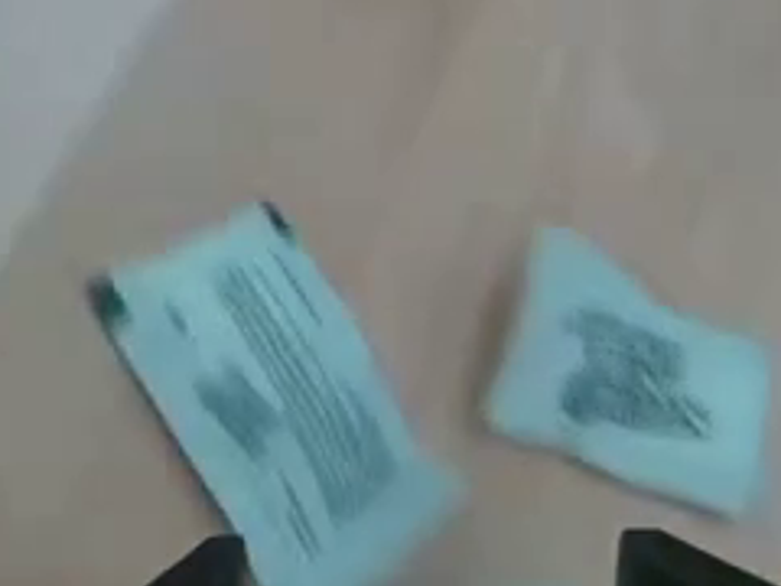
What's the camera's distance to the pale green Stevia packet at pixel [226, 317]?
16.0 cm
